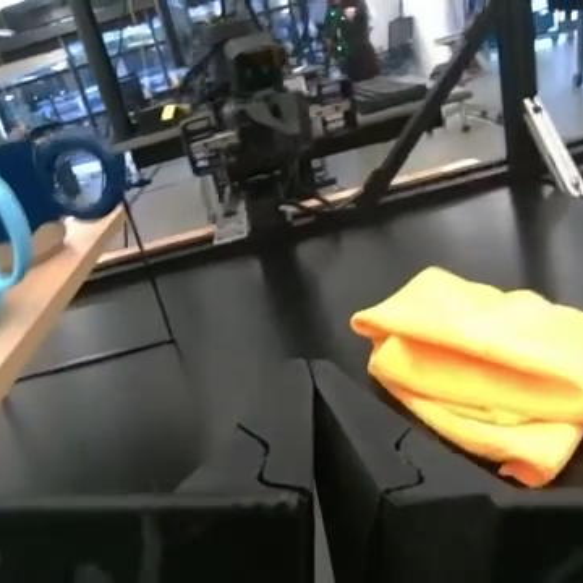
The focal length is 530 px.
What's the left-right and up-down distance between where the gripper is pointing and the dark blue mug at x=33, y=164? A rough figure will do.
left by 17cm; up by 2cm

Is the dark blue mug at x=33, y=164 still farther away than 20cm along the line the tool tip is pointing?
yes

